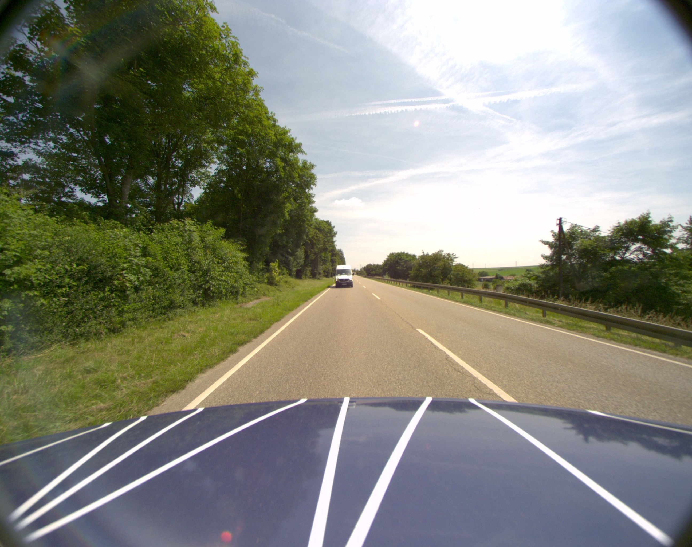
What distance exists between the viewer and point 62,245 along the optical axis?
17.4ft

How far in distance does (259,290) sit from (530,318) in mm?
14406

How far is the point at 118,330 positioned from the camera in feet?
20.0

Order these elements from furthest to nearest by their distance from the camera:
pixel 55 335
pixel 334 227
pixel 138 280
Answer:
1. pixel 334 227
2. pixel 138 280
3. pixel 55 335

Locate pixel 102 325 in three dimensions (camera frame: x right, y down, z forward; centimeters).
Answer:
(-583, 116, 577)

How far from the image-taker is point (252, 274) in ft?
61.5

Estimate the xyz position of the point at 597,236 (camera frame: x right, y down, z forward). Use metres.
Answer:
(23.60, -3.72, 22.95)

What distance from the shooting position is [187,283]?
9.05 meters

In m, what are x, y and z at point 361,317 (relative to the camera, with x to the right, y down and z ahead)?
(0.52, 1.54, 9.10)

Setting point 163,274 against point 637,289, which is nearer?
point 163,274

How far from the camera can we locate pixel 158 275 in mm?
7568

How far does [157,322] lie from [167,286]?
116cm

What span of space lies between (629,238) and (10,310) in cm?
3647

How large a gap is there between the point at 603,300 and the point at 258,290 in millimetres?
29900

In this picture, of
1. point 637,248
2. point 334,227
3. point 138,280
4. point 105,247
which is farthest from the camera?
point 334,227

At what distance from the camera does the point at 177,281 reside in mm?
8281

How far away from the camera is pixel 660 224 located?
21.5 m

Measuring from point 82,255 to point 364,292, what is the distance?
17.0 metres

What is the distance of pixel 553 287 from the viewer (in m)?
25.7

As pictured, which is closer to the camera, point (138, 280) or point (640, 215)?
point (138, 280)

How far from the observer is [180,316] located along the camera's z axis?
330 inches

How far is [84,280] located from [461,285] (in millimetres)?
24131
